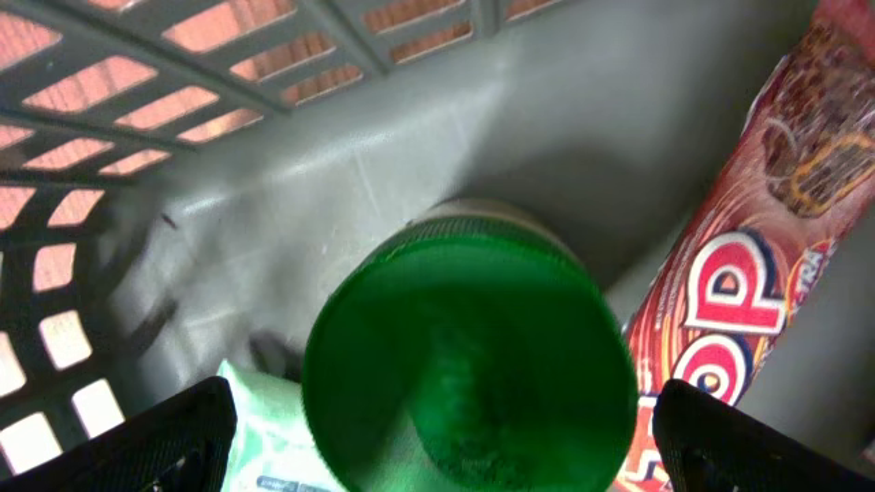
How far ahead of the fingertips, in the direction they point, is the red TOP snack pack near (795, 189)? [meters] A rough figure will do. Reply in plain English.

About 0.06 metres, forward only.

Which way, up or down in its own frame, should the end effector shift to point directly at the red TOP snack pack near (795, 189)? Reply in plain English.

It's up.

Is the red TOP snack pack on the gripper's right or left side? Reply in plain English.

The red TOP snack pack? right.

